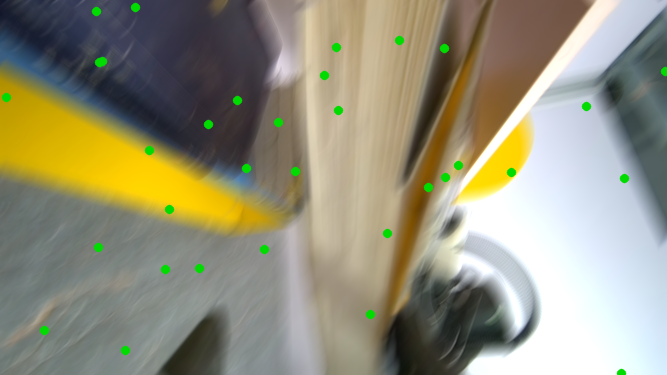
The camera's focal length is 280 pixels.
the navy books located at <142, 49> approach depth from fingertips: 10 cm
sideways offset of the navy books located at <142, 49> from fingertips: 8 cm to the left
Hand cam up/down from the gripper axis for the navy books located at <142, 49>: up
